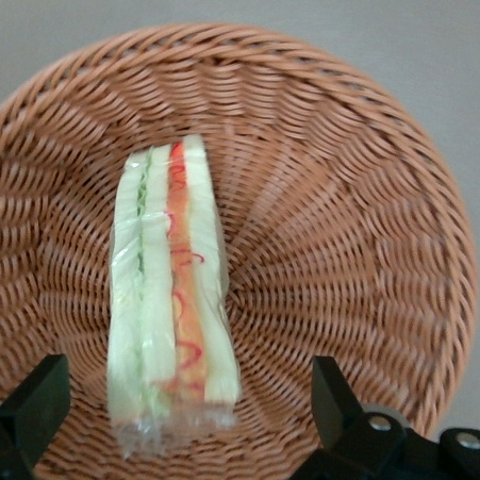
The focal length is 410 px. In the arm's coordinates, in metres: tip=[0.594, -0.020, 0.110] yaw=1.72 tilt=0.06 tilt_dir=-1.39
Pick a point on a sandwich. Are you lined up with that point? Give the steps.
Sandwich: at (171, 287)
Going straight down, the gripper lands at: (193, 362)
Error right in the image ≈ -0.010 m
Error up in the image ≈ 0.027 m
Image right, in the arm's axes = (cos(yaw), sin(yaw)) = (cos(1.72), sin(1.72)) = (-0.149, 0.989)
Image up, in the arm's axes = (-sin(yaw), cos(yaw)) = (-0.989, -0.149)
Move = error right × image right + error up × image up = -0.010 × (-0.149, 0.989) + 0.027 × (-0.989, -0.149) = (-0.025, -0.014) m
Target = tip + move = (0.594, -0.020) + (-0.025, -0.014) = (0.569, -0.034) m
Distance to move = √((-0.025)² + (-0.014)²) = 0.029 m
Lined up (within 0.02 m)? 0.029 ≥ 0.02, so no
